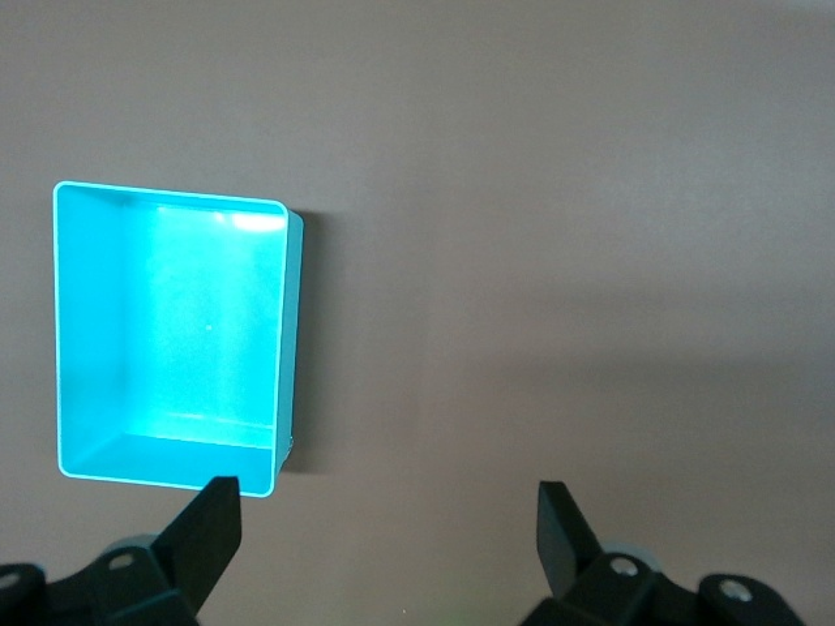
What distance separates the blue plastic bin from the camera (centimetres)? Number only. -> 62.7
